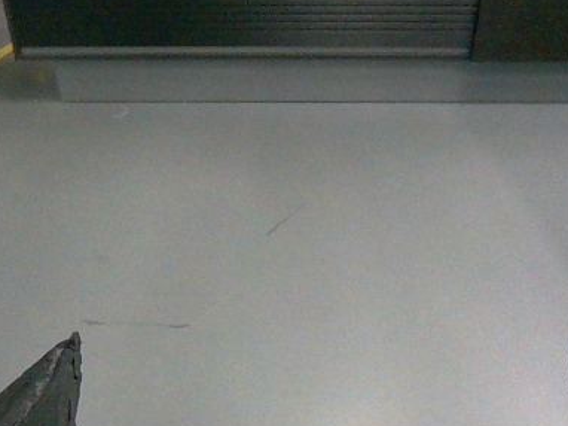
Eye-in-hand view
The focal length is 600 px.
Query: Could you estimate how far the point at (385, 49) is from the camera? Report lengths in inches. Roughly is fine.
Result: I'd estimate 66 in.
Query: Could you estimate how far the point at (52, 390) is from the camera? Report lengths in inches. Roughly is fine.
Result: I'd estimate 3 in.
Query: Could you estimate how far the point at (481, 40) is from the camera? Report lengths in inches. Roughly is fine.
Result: I'd estimate 65 in.
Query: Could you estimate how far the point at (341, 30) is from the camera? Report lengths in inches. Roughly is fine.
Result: I'd estimate 65 in.
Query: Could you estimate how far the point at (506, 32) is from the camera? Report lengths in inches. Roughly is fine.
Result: I'd estimate 65 in.
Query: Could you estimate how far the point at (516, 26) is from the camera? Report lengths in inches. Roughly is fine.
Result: I'd estimate 65 in.
